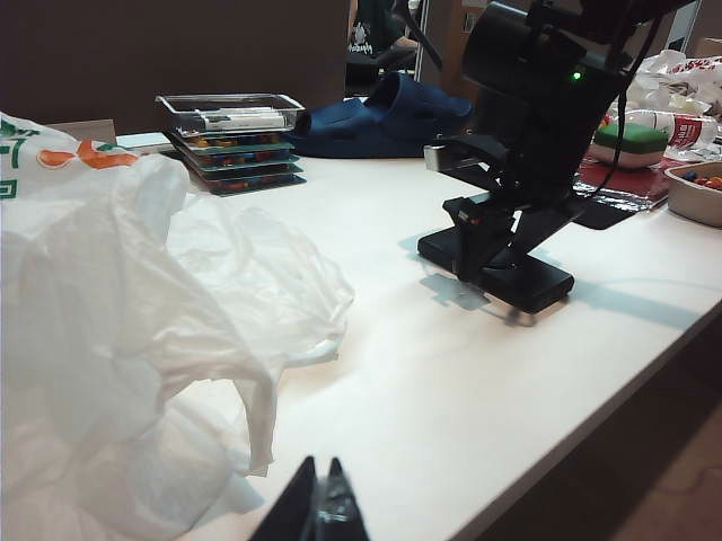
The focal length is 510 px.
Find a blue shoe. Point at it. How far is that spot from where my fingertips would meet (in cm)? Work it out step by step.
Where the fingertips would meet: pixel (320, 476), depth ≈ 9.5 cm
Blue shoe: pixel (384, 118), depth ≈ 78.6 cm
Ahead = object depth - fingertip depth = 78.6 - 9.5 = 69.1 cm
Right of the fingertips ≈ 3.0 cm
Down from the fingertips ≈ -27.3 cm
Straight-line distance = sqrt(ahead^2 + right^2 + down^2) = sqrt(69.1^2 + 3.0^2 + (-27.3)^2) = 74.4 cm
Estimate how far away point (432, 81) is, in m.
0.971
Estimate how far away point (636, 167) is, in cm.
81.4
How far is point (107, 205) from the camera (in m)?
0.210
